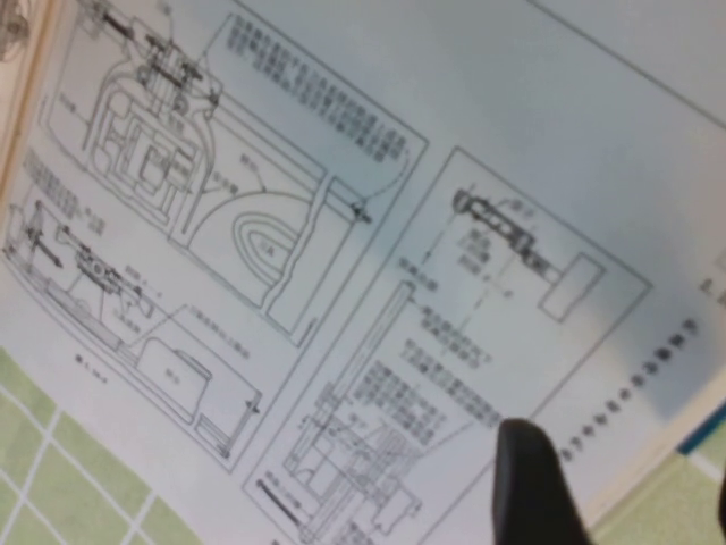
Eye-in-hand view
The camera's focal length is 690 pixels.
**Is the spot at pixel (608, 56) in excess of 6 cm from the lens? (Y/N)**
Y

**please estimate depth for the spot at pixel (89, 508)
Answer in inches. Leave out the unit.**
10.5

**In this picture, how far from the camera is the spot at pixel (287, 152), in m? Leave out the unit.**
0.165

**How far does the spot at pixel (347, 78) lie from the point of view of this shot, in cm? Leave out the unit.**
15.4

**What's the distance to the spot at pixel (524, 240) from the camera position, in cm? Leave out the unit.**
14.4

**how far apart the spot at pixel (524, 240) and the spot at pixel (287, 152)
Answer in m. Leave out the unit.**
0.060

